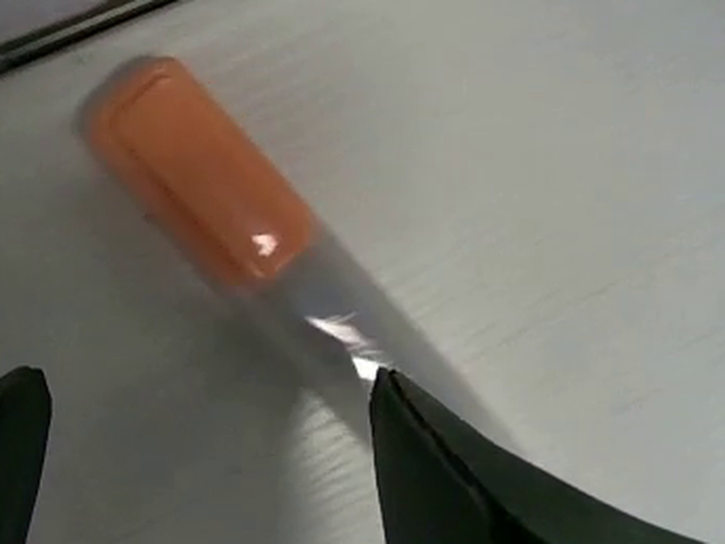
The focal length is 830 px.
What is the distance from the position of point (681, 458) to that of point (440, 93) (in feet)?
0.337

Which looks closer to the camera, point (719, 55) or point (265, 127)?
point (265, 127)

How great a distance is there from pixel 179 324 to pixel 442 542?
80 mm

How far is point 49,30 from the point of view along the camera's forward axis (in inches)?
5.98

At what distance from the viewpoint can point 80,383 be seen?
158 millimetres

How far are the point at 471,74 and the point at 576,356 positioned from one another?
0.067 meters

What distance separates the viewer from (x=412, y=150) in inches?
7.01

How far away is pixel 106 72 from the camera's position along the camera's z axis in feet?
0.515

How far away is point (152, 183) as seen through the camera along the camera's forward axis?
151 mm

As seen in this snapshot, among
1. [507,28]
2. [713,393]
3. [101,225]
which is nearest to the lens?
[101,225]

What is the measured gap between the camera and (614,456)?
0.197 metres

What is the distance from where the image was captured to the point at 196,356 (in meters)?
0.165

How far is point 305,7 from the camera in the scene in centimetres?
16.9

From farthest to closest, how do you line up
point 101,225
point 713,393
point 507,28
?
point 713,393
point 507,28
point 101,225

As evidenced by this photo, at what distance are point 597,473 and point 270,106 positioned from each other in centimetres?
11.1

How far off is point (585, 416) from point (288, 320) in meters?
0.073

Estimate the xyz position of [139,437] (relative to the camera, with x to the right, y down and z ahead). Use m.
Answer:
(-0.045, 0.034, 0.162)

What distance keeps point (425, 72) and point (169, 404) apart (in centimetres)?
8.8

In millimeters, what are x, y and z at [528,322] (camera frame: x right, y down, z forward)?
(36, 11, 188)

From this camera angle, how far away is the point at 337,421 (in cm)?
17.5

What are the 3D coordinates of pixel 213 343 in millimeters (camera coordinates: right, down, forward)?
(-31, 15, 166)

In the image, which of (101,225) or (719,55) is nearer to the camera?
(101,225)

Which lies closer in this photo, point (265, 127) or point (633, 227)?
point (265, 127)
